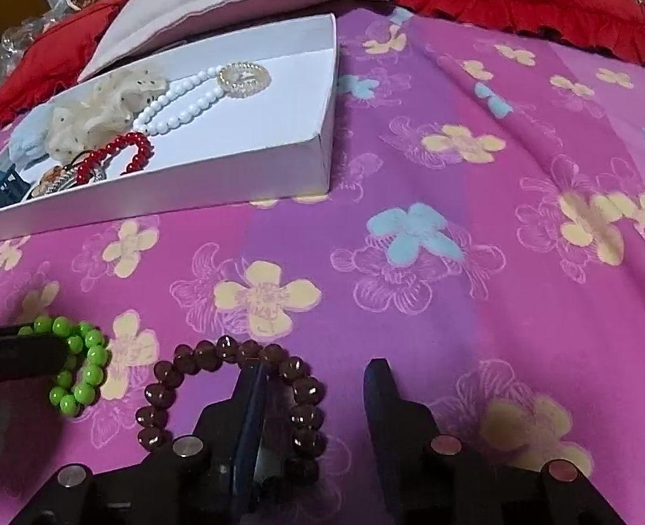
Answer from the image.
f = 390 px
* **depth to the spot at (x=562, y=253):** 145 millimeters.
* **measured depth of the spot at (x=588, y=341):** 118 millimeters.
* **nearer item, the spot at (x=430, y=49) vs the spot at (x=446, y=396):** The spot at (x=446, y=396).
* **lens-to-spot at (x=528, y=449) distance:** 101 millimeters.
* **closer: the spot at (x=291, y=154) or the spot at (x=103, y=47):** The spot at (x=291, y=154).
